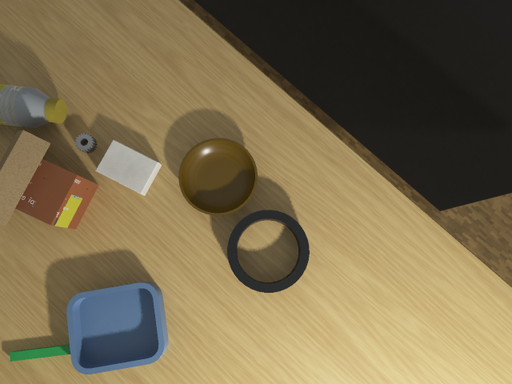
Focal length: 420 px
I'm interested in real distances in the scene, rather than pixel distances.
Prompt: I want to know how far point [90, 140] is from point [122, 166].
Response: Approximately 5.4 centimeters.

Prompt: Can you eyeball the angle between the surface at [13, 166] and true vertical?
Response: Approximately 55 degrees.

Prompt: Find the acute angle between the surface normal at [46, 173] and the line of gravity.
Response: Approximately 0 degrees.

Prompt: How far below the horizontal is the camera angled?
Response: Approximately 81 degrees.

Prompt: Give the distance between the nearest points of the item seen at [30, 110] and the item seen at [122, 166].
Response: Approximately 6.8 centimeters.

